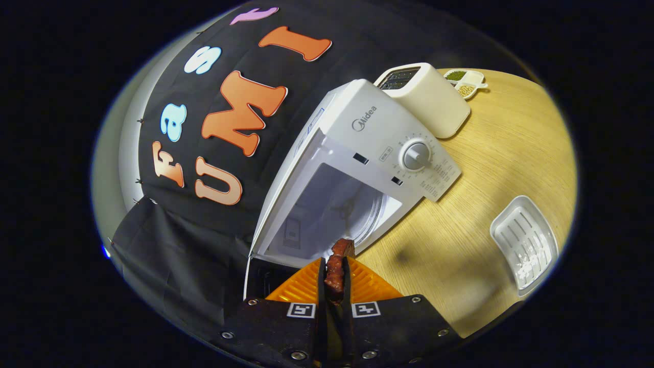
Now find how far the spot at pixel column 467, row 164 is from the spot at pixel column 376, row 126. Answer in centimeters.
20.9 centimeters

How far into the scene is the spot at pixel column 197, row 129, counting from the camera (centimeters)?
50.8 centimeters

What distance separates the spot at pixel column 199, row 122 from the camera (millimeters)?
492 millimeters

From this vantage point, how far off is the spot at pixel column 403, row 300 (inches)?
2.5 inches

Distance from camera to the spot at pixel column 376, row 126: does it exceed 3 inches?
yes

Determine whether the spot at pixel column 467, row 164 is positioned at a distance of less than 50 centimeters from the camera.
yes

